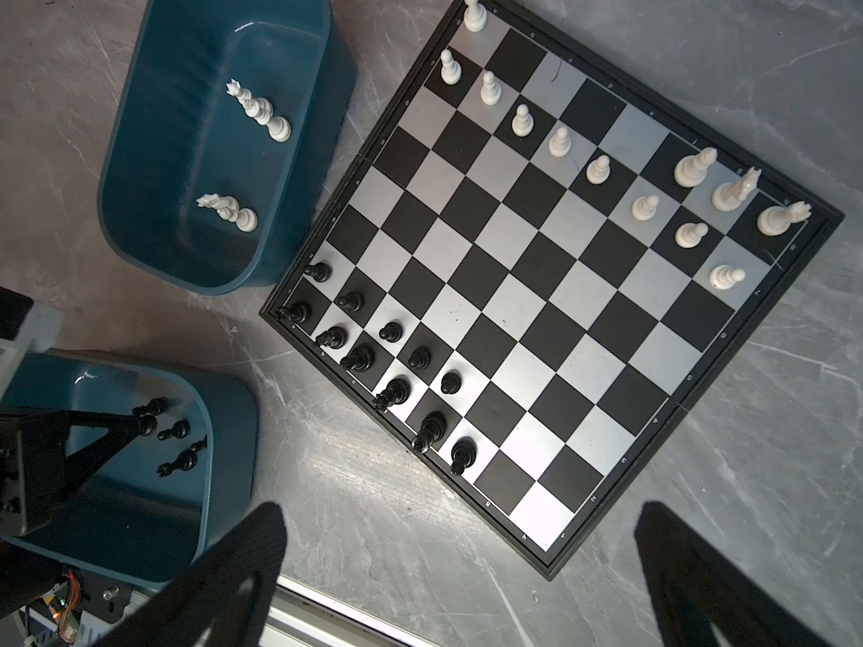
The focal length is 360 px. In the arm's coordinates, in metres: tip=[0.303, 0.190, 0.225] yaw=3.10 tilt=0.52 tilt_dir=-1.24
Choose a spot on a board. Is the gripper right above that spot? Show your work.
Board: pixel (513, 268)
Spot straight below the gripper: (506, 386)
Offset right in the image ≈ 0.006 m
Offset up in the image ≈ 0.085 m
Image right, in the arm's axes = (cos(yaw), sin(yaw)) = (cos(3.10), sin(3.10)) = (-0.999, 0.042)
Image up, in the arm's axes = (-sin(yaw), cos(yaw)) = (-0.042, -0.999)
Move = offset right × image right + offset up × image up = 0.006 × (-0.999, 0.042) + 0.085 × (-0.042, -0.999) = (-0.010, -0.085) m
Goal = tip + move = (0.303, 0.190) + (-0.010, -0.085) = (0.293, 0.105) m
Distance to move = √((-0.010)² + (-0.085)²) = 0.086 m
Lined up (within 0.02 m)? 0.086 ≥ 0.02, so no
